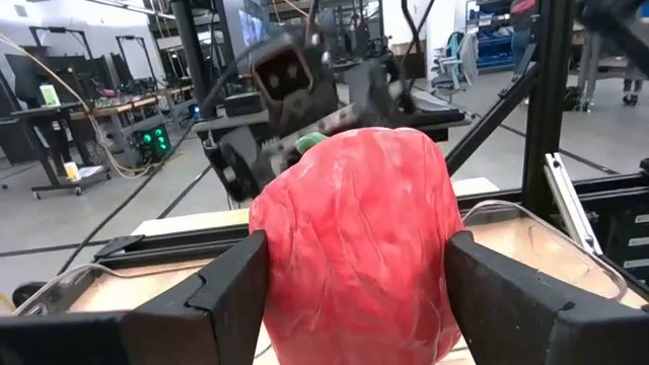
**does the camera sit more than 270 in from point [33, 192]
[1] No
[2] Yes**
1

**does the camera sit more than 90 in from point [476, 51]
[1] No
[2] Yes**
2

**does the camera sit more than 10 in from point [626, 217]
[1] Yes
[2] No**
1

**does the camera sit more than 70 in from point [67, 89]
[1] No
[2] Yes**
2

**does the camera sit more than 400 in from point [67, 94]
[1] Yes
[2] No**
2

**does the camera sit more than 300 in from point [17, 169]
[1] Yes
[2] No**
2

